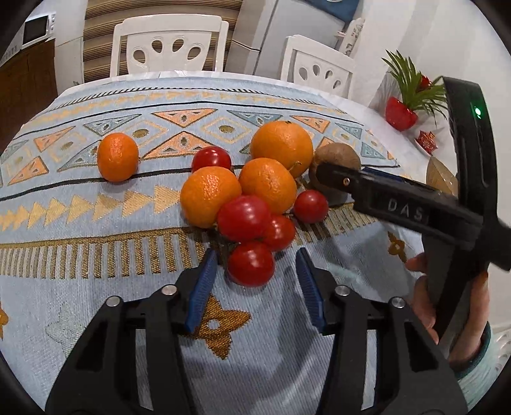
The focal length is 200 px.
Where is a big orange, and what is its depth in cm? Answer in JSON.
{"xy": [282, 145], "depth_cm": 15.5}
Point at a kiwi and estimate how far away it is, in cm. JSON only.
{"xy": [338, 155], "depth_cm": 16.2}
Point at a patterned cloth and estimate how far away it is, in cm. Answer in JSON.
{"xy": [95, 204], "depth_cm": 11.8}
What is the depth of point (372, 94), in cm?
64.9
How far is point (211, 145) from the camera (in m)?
0.194
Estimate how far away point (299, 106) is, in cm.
32.4
